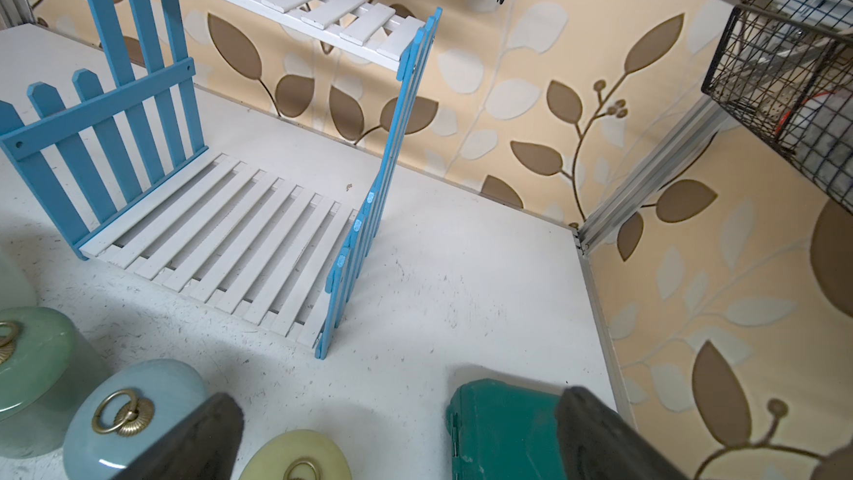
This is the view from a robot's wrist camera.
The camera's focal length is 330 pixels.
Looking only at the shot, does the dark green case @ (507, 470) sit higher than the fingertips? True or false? false
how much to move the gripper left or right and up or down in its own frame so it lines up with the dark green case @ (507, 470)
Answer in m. 0.101 m to the right, 0.227 m down
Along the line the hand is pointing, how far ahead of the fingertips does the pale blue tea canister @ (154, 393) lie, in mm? 94 mm
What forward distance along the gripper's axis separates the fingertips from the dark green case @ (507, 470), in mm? 110 mm
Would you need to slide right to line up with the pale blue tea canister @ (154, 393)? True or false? false
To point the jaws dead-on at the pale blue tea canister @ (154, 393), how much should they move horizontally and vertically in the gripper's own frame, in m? 0.172 m to the left, 0.115 m down
